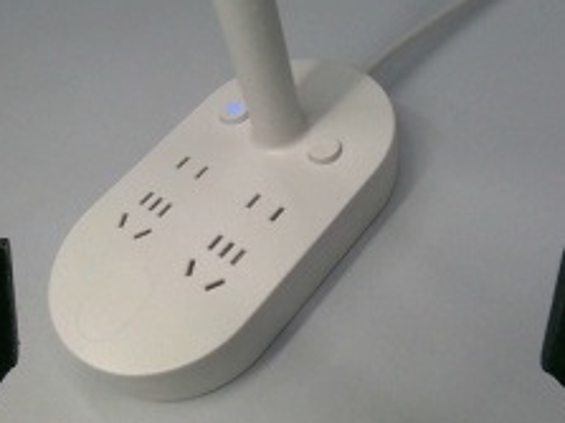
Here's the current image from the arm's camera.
far object the point at (211, 84) vs the point at (480, 259): The point at (211, 84)
the point at (62, 416) range from camera: 8.7 inches
the point at (196, 89) z distance from camera: 12.8 inches
depth to the point at (366, 26): 12.9 inches
